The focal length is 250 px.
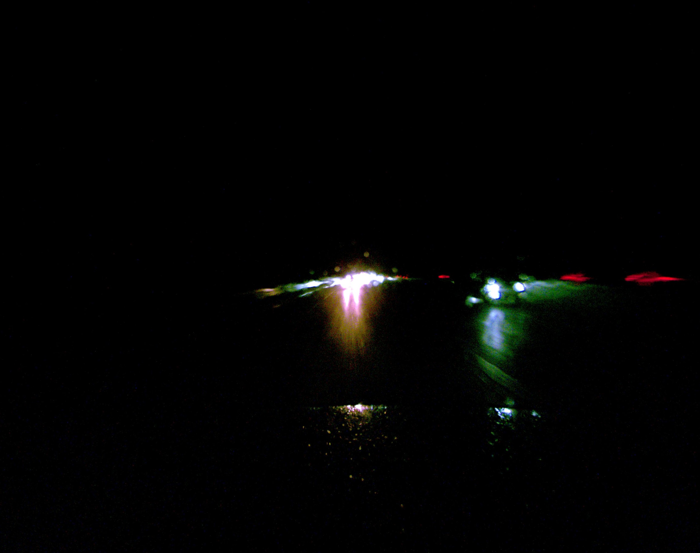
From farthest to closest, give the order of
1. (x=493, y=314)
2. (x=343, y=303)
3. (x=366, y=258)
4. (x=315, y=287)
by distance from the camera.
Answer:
(x=315, y=287)
(x=343, y=303)
(x=493, y=314)
(x=366, y=258)

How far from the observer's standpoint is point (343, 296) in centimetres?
2047

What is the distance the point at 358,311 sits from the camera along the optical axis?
11.7 metres

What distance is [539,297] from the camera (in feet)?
47.0

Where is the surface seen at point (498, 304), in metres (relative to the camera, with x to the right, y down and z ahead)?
(7.29, 1.27, 12.20)

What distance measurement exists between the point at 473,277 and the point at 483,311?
17.9 feet

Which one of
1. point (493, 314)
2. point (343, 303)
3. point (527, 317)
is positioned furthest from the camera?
point (343, 303)

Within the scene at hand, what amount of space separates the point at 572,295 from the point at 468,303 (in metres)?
7.36

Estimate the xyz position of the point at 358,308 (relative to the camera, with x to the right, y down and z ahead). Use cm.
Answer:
(34, 148, 1249)

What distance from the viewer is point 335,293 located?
2346cm

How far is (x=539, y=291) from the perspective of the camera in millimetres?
18634

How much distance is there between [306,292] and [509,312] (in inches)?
758

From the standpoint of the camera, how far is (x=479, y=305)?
39.7 ft

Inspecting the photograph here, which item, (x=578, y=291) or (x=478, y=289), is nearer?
(x=478, y=289)

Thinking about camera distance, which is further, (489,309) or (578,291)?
(578,291)

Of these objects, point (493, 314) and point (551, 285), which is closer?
point (493, 314)

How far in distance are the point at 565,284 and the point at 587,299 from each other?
4.15 metres

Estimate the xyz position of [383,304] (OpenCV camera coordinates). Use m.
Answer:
(1.76, 1.42, 13.66)

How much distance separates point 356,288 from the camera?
29.4m

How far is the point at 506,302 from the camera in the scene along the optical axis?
42.1ft

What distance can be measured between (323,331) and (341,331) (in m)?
0.57

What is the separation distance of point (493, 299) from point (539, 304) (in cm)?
250

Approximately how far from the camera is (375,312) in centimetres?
1124
